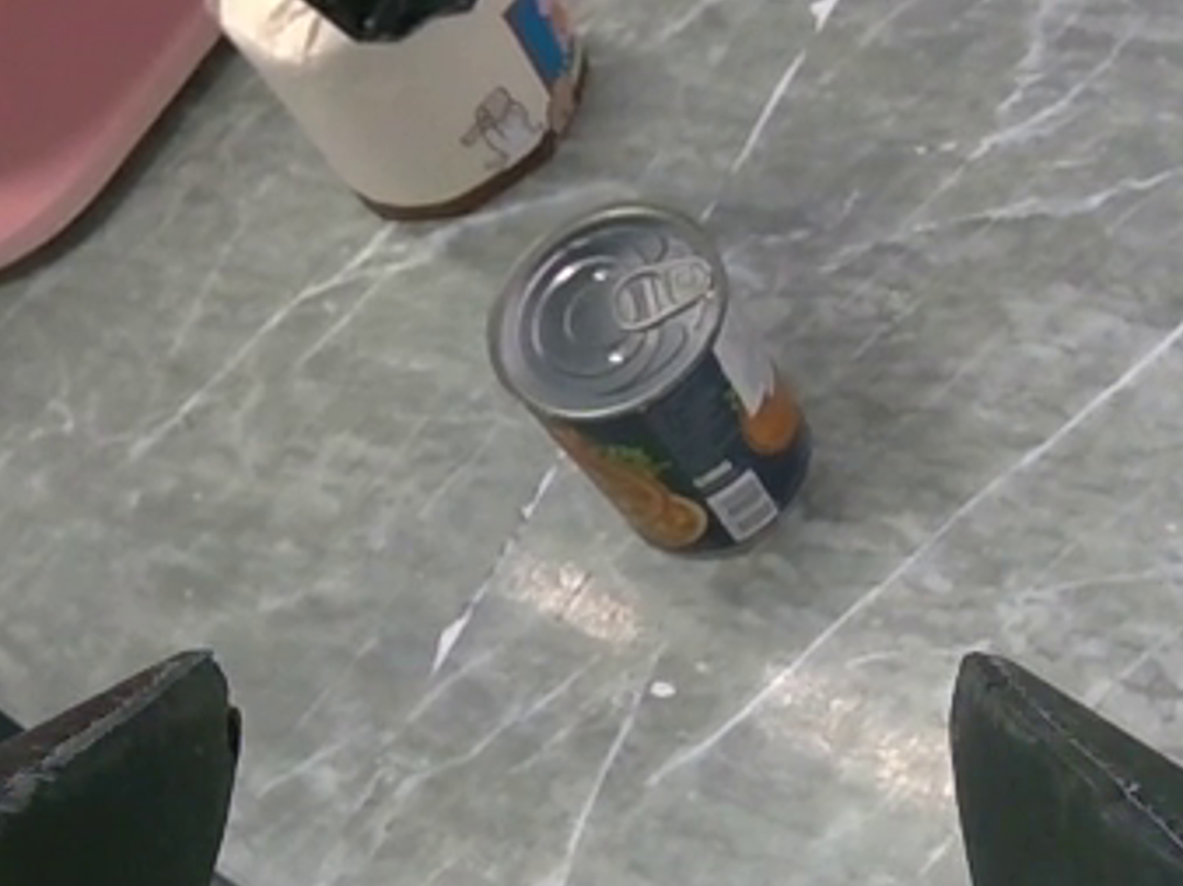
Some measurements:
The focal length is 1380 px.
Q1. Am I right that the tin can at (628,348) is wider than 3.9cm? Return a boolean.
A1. True

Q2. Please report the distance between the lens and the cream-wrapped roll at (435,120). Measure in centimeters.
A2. 54.6cm.

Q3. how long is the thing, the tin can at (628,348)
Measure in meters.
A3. 0.121m.

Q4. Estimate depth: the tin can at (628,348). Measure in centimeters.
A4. 40.0cm.

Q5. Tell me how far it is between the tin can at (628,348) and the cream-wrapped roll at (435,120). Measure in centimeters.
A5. 19.7cm.

